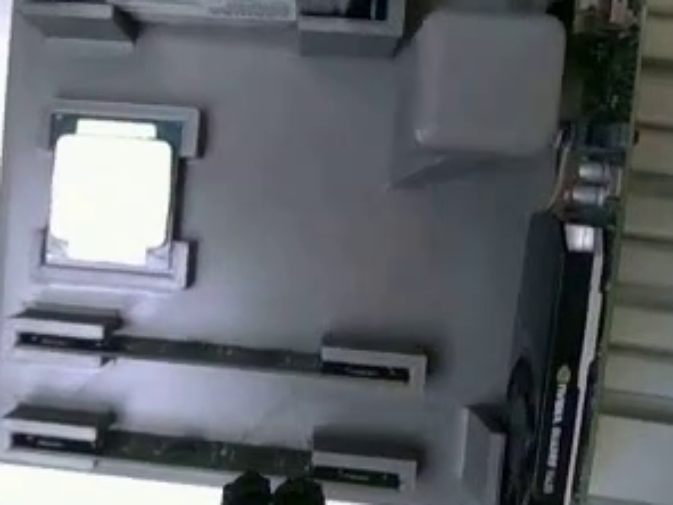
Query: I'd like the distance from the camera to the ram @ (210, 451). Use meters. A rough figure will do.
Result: 0.31 m
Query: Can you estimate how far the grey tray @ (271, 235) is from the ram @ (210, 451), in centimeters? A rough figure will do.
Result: 8 cm
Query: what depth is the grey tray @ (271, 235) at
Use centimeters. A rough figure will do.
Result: 32 cm
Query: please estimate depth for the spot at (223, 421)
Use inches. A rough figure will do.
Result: 13 in
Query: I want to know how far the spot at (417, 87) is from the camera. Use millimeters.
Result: 192 mm
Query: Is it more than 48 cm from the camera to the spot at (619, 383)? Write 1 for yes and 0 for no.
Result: 0
